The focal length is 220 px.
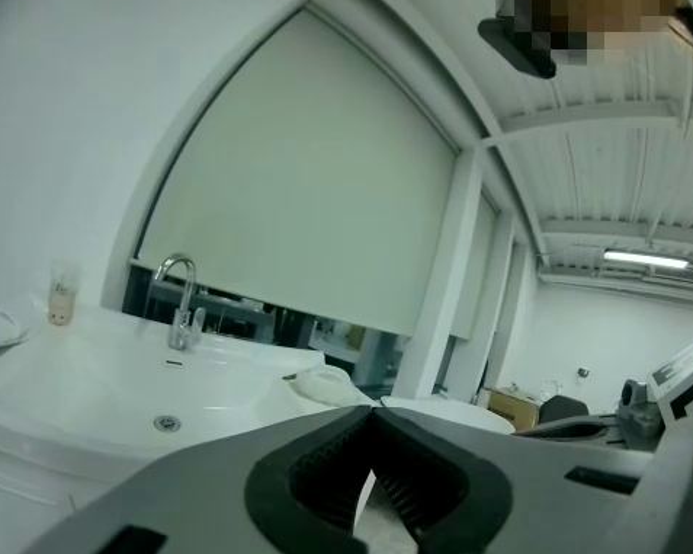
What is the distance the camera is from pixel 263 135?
0.850 meters

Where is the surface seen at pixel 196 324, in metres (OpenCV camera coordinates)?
(-0.401, 0.120, 0.524)

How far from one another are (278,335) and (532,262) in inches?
152.61

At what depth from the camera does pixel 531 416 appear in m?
1.222

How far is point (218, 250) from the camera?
79.8 cm

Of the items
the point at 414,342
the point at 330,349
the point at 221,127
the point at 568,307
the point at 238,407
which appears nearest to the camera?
the point at 238,407

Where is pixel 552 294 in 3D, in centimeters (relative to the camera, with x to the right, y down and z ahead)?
(387.2, 24.5, 311.8)

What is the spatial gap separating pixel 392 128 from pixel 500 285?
6.156ft

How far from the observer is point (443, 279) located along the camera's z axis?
4.777ft

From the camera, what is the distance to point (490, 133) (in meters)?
1.464

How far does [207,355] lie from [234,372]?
0.097 m

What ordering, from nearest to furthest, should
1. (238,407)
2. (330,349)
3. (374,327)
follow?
(238,407), (374,327), (330,349)

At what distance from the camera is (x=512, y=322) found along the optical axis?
2466 mm

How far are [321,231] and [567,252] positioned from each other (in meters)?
4.118

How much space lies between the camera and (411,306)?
56.92 inches

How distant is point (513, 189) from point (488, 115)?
1.162 metres

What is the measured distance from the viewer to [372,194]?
3.917 feet

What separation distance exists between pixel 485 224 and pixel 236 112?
7.801 ft

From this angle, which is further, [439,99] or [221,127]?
[439,99]

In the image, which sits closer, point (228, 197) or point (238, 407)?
point (238, 407)

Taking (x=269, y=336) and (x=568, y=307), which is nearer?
(x=269, y=336)

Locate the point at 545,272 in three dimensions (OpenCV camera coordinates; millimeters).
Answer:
(3708, -167, 3189)

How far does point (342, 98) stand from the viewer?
1.031 metres
